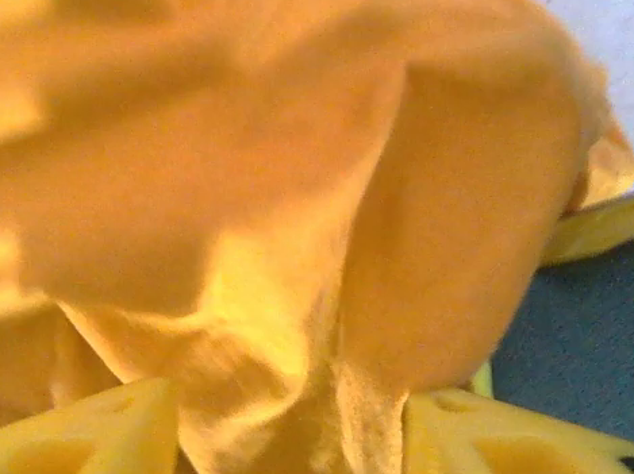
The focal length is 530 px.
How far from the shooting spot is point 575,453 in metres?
0.069

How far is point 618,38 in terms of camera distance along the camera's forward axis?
275 millimetres

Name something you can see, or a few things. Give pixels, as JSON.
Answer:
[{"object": "t-shirt", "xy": [260, 218]}]

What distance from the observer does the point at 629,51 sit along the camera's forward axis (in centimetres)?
27.7

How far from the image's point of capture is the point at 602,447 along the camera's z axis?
2.77 inches

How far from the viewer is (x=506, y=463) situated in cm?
7.2

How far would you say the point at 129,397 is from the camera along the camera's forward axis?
80 mm
